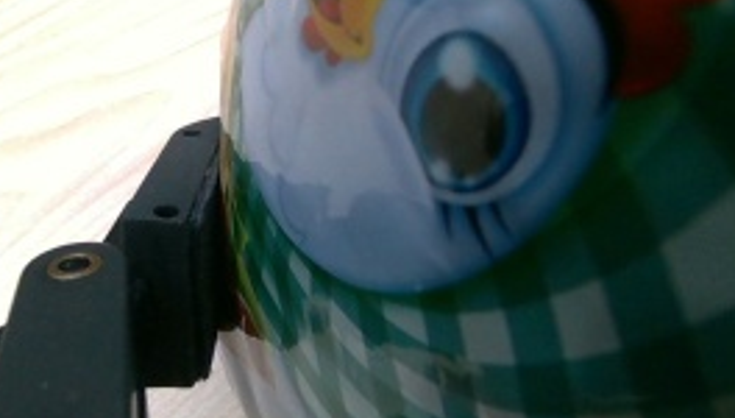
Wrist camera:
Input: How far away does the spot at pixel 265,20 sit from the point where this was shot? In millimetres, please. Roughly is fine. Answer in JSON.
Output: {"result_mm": 68}
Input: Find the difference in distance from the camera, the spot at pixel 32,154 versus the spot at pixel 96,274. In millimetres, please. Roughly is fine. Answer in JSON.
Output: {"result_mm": 107}
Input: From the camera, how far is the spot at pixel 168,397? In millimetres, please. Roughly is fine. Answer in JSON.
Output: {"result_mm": 144}
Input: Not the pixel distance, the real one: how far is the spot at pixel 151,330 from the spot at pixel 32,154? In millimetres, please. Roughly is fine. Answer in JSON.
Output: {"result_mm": 125}
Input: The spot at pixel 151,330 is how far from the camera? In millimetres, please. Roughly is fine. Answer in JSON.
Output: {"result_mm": 79}
